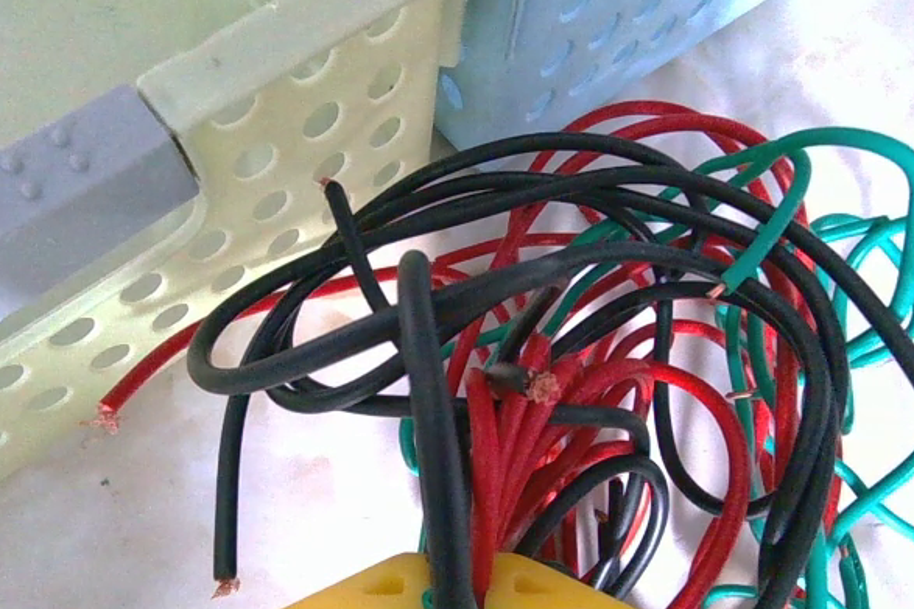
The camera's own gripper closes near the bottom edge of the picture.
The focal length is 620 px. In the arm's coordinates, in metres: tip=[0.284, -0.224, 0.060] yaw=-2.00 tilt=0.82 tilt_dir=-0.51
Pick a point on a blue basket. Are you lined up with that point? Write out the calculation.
Blue basket: at (548, 53)
Going straight down, the gripper lands at: (437, 593)
Error right in the image: about 0.020 m
Error up in the image: about 0.110 m
Image right, in the arm's axes = (cos(yaw), sin(yaw)) = (cos(-2.00), sin(-2.00)) = (-0.416, -0.909)
Image up, in the arm's axes = (-sin(yaw), cos(yaw)) = (0.909, -0.416)
Move = error right * image right + error up * image up = 0.020 * (-0.416, -0.909) + 0.110 * (0.909, -0.416) = (0.092, -0.064) m
Target = tip + move = (0.284, -0.224) + (0.092, -0.064) = (0.376, -0.288) m
Length of the move = sqrt(0.092^2 + (-0.064)^2) = 0.112 m
Lined up (within 0.02 m)? 0.112 >= 0.02, so no
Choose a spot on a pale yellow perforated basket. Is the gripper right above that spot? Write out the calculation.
Pale yellow perforated basket: at (313, 88)
Going straight down, the gripper lands at: (437, 593)
Error right in the image: about -0.026 m
Error up in the image: about 0.078 m
Image right, in the arm's axes = (cos(yaw), sin(yaw)) = (cos(-2.00), sin(-2.00)) = (-0.416, -0.909)
Image up, in the arm's axes = (-sin(yaw), cos(yaw)) = (0.909, -0.416)
Move = error right * image right + error up * image up = -0.026 * (-0.416, -0.909) + 0.078 * (0.909, -0.416) = (0.082, -0.009) m
Target = tip + move = (0.284, -0.224) + (0.082, -0.009) = (0.366, -0.233) m
Length of the move = sqrt(0.082^2 + (-0.009)^2) = 0.082 m
Lined up (within 0.02 m)? 0.082 >= 0.02, so no
